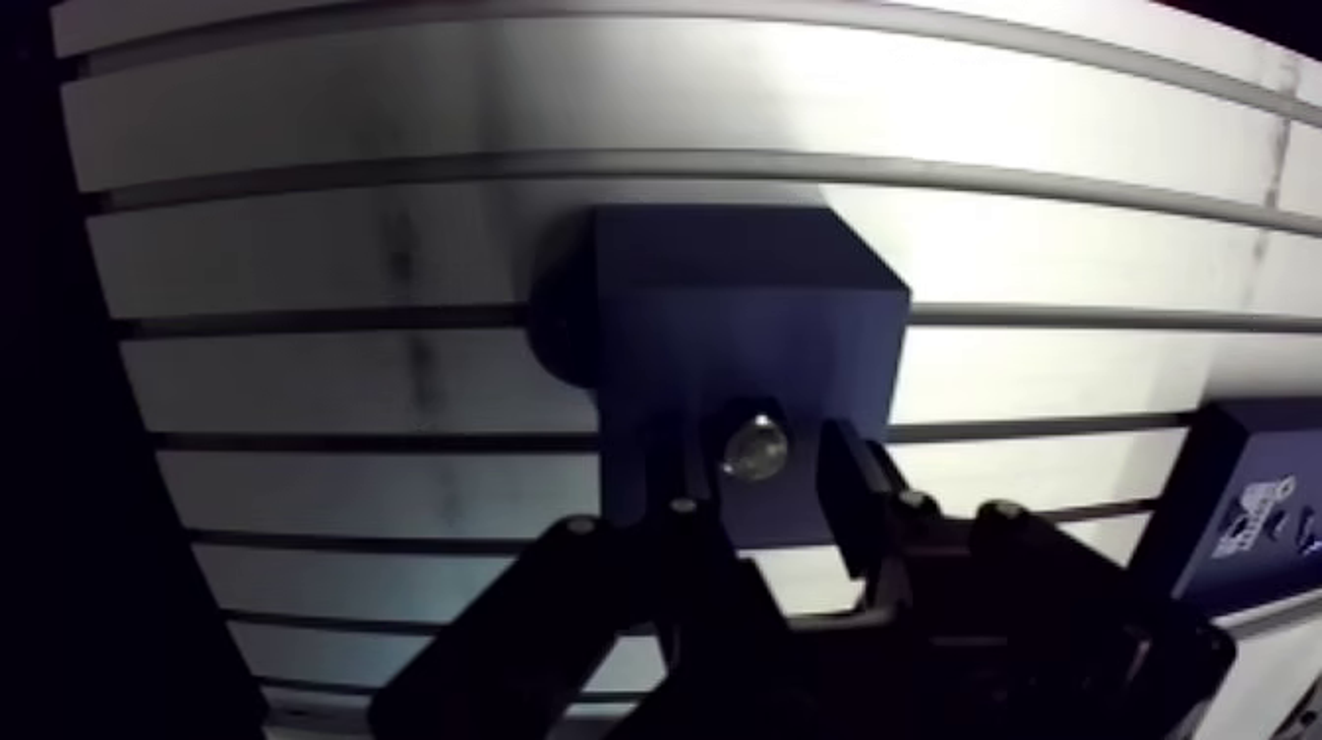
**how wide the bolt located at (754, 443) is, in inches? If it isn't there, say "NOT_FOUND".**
0.7 in

